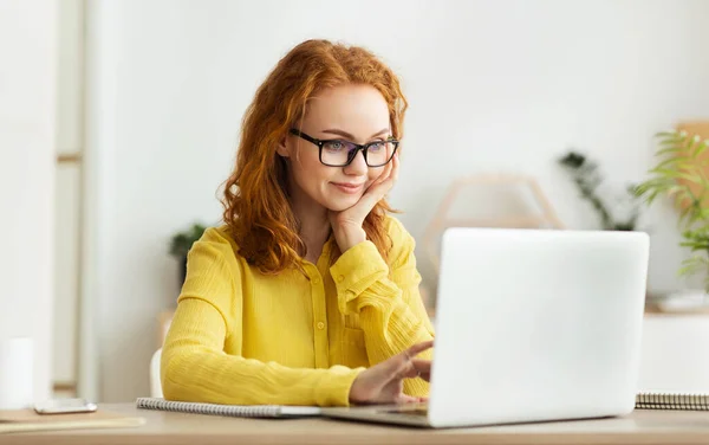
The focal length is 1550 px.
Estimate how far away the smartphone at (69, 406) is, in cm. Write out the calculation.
Edge pixels: (33, 408), (95, 404)
Actual span across the view ≈ 7.9 cm
Span in the image = √((95 - 33)² + (408 - 404)²) = 62 px
Depth = focal length × actual span / span in the image = 1550 × 7.9 / 62 = 197.5 cm
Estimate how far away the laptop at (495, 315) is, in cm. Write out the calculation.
Edge pixels: (322, 410), (633, 410)
Actual span across the view ≈ 36.6 cm
Span in the image = 633 - 322 = 311 px
Depth = focal length × actual span / span in the image = 1550 × 36.6 / 311 = 182.4 cm
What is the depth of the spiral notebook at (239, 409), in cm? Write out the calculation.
Edge pixels: (135, 403), (319, 414)
Actual span across the view ≈ 22.8 cm
Span in the image = √((319 - 135)² + (414 - 403)²) = 184 px
Depth = focal length × actual span / span in the image = 1550 × 22.8 / 184 = 192.1 cm
